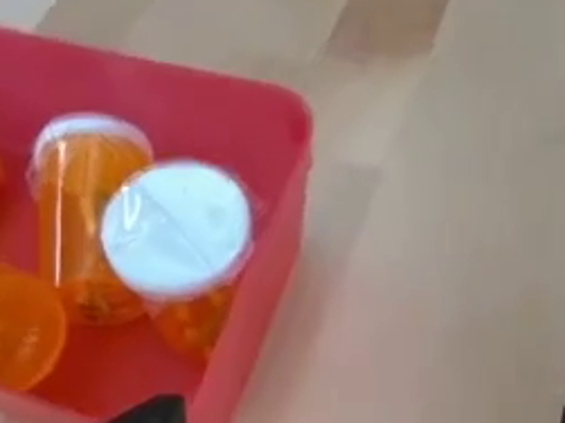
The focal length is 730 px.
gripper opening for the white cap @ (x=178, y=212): 1.8 inches.
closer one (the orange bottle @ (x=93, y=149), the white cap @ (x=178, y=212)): The white cap.
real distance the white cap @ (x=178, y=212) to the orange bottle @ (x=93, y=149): 2.4 inches.
